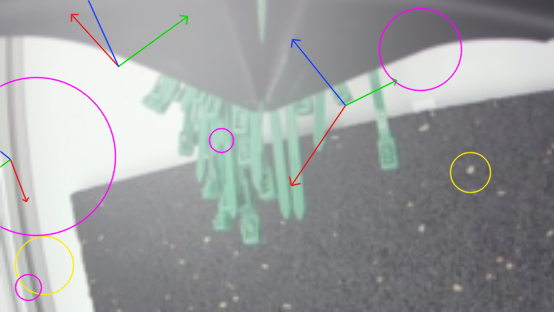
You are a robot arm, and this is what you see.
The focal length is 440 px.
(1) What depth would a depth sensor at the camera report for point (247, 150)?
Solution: 207 mm.
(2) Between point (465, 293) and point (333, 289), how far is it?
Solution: They're about 86 mm apart.
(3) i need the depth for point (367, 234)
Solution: That's 265 mm.
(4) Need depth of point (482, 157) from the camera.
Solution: Maybe 239 mm.
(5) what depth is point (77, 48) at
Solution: The depth is 387 mm.
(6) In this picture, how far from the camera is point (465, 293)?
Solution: About 239 mm.
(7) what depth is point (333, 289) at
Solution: Estimated at 272 mm.
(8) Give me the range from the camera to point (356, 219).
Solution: Looks like 268 mm.
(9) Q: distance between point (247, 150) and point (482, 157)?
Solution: roughly 140 mm
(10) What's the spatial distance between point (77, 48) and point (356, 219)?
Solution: Just about 309 mm.
